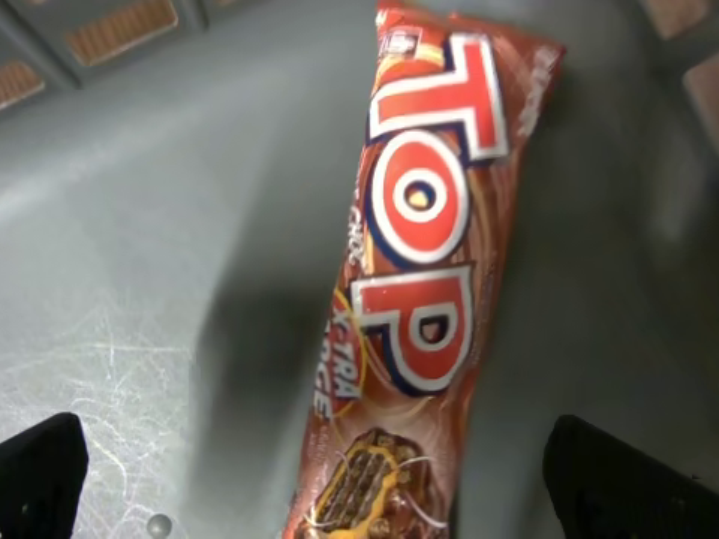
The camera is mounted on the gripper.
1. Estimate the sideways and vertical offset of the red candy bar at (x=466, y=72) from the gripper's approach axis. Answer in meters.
right by 0.038, up by 0.064
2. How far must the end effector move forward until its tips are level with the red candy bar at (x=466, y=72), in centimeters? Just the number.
5.4
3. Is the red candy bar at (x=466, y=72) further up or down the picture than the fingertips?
up
